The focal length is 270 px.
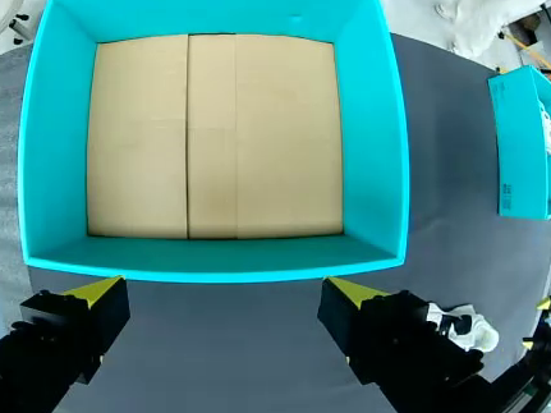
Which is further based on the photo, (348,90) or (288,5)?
(348,90)

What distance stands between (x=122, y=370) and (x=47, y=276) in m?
0.199

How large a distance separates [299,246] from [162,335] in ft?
0.795

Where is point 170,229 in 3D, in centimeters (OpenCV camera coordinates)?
(-13.4, 3.2, 33.0)

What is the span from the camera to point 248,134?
1.115 feet

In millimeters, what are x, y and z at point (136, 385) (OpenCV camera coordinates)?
(-218, 320, 347)

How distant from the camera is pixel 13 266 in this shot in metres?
0.288

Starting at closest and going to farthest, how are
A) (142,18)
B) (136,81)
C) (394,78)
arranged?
1. (394,78)
2. (142,18)
3. (136,81)

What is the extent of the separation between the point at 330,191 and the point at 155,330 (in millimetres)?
323

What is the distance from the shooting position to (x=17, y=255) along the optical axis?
28.8cm

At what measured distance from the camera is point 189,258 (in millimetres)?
251

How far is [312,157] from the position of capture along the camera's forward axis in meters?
0.359

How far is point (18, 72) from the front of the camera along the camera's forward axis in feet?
0.834

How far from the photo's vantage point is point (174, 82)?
312 millimetres

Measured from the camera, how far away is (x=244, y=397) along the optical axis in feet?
1.255

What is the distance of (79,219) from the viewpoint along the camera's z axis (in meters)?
0.285

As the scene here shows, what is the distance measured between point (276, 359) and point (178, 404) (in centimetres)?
19.9

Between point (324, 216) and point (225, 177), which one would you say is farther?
point (324, 216)

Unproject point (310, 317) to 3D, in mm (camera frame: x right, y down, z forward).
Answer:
(57, 168, 385)

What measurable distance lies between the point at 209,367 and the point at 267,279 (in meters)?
0.261

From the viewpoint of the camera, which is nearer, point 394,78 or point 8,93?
point 394,78

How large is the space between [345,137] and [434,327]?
0.319 m

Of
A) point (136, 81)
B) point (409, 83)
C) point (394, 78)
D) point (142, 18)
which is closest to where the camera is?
point (394, 78)
